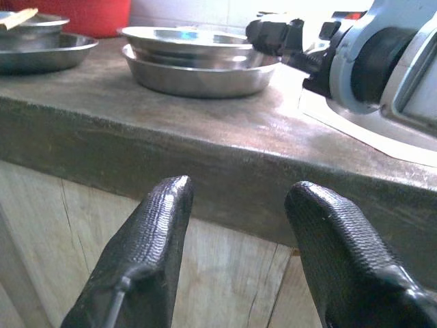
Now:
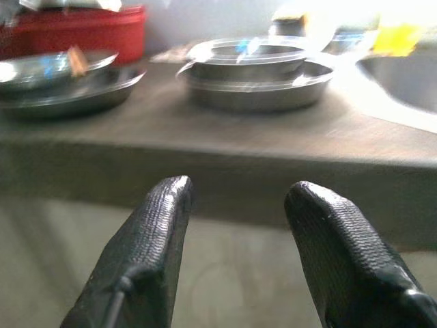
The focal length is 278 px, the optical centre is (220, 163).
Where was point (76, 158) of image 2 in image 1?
out of view
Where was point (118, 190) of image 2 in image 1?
[34, 152]
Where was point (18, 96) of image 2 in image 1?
out of view
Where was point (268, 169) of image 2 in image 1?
[171, 149]
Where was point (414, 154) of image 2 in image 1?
[314, 154]
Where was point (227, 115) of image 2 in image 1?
[161, 95]
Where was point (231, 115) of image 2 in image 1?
[165, 94]
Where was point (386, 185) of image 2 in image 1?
[282, 181]
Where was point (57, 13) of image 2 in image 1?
out of view
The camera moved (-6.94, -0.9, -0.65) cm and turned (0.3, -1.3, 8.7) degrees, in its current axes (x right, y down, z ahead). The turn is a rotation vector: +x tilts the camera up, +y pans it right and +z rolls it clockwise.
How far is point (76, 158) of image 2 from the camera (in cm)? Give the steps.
In image 1: out of view, so can't triangulate
Depth by eye ≈ 26.5 cm
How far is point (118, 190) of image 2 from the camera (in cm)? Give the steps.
In image 1: (34, 152)
Lens distortion: small
Without the rotation = (34, 152) rotated by (-0.3, 1.3, -8.7) degrees = (44, 181)
Disparity in x = 44 − 118 = -74 px
Pixels from centre = 44 − 220 = -176 px
Depth = (focal length × move right − pixels from centre × move ahead) ÷ disparity = (278 × (-6.94) − (-176) × (-0.65)) ÷ (-74) = (-1929.32 − 114.4) ÷ (-74) = -2043.72 ÷ (-74) = 27.6 cm
